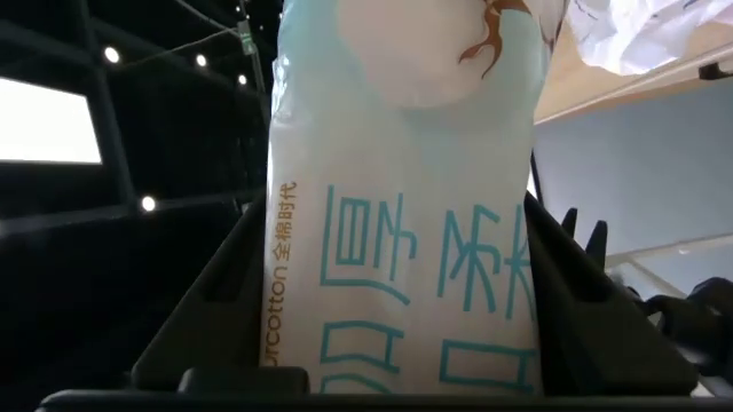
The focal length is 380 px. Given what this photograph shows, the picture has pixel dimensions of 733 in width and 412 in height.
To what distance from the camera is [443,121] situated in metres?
0.091

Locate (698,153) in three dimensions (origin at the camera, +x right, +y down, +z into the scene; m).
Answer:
(1.322, -0.206, 1.495)

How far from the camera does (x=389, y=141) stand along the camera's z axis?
9.0 cm

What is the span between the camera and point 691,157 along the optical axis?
4.968ft

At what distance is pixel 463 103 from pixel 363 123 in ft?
0.081

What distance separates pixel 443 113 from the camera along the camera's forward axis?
0.300ft

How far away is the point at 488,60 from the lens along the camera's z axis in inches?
3.60

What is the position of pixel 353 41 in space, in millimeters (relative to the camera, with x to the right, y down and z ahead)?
(-3, -40, 93)

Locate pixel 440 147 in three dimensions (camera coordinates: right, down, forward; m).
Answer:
(0.018, -0.014, 0.090)

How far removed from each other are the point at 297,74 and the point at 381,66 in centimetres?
2.1

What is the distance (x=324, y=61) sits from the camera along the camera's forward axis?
9.4 cm

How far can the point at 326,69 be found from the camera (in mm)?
93

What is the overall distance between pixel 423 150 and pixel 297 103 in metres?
0.033

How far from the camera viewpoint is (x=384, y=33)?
0.092 metres

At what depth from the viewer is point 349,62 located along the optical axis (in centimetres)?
9.4
